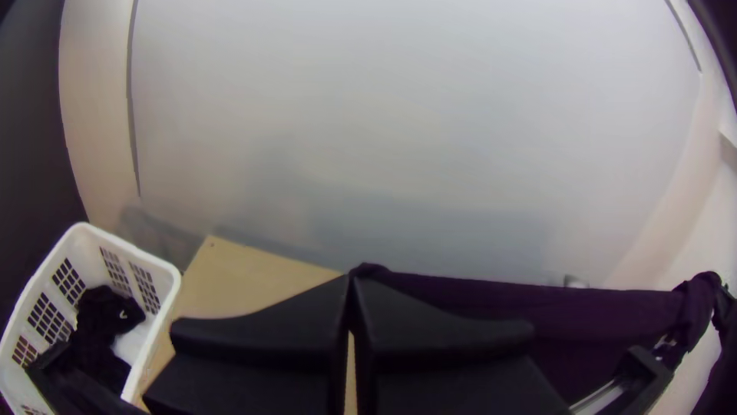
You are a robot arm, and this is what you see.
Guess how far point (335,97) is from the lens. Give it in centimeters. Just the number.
49.5
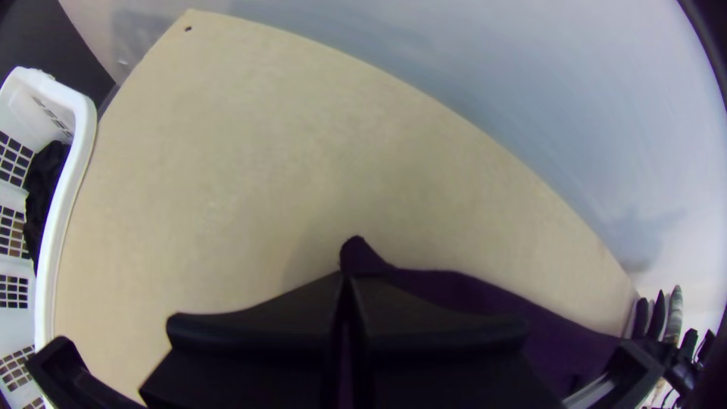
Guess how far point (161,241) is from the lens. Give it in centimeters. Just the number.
13.6
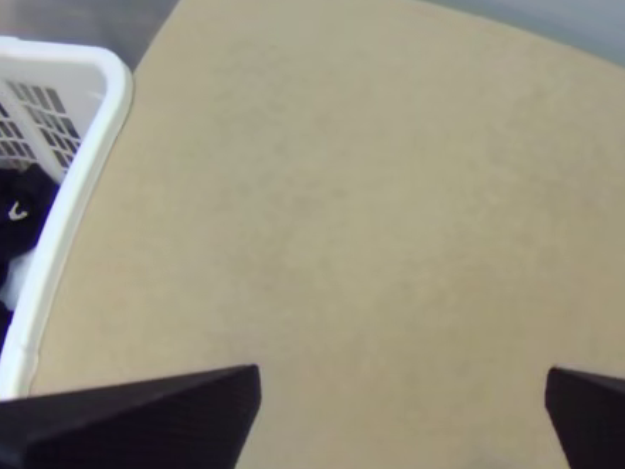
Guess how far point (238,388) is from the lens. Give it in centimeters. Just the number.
9.8
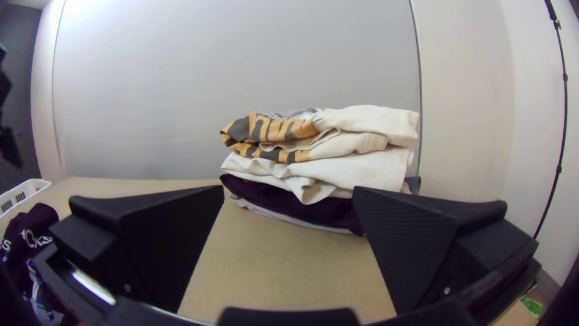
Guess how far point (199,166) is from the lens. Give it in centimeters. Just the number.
67.4
